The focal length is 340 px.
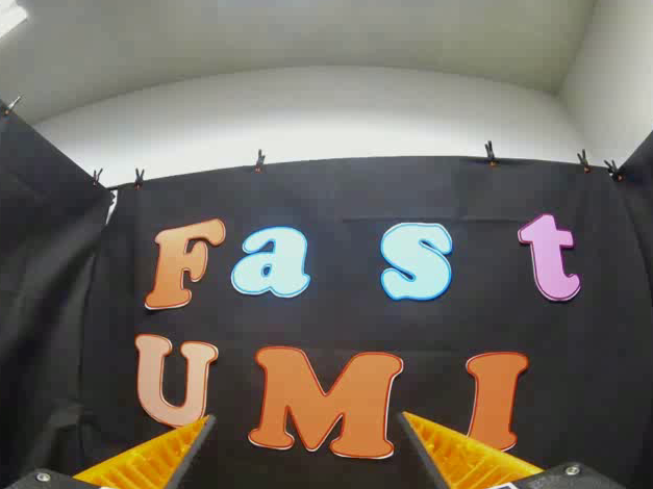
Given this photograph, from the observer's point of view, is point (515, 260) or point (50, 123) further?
point (50, 123)

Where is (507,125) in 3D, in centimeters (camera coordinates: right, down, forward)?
(105.5, -82.6, 169.6)

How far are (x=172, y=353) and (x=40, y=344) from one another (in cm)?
52.5

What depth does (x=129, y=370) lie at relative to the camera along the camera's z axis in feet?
2.970

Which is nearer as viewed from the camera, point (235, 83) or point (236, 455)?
point (236, 455)

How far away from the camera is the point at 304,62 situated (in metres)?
2.101

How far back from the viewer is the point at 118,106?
2264mm

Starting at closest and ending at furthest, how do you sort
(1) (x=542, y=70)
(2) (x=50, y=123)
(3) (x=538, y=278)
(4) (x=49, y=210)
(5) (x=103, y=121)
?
(3) (x=538, y=278) < (4) (x=49, y=210) < (1) (x=542, y=70) < (5) (x=103, y=121) < (2) (x=50, y=123)

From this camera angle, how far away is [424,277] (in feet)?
2.829

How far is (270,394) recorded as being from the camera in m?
0.776

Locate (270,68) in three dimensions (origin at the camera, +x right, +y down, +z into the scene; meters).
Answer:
(-0.382, -1.478, 2.149)

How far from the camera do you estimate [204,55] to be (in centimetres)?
202.4

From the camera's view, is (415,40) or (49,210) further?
(415,40)

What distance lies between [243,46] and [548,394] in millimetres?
2656

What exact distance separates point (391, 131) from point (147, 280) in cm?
141.0

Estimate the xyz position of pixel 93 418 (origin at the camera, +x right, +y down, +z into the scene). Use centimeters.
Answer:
(-81.1, 66.9, 82.9)

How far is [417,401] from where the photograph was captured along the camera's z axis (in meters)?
0.707

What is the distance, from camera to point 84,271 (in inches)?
43.72

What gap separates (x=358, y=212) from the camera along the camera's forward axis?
1.005 metres

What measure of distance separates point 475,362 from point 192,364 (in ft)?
2.486

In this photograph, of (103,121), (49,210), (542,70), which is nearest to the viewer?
(49,210)

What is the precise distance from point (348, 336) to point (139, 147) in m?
1.907

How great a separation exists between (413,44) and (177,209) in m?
1.929
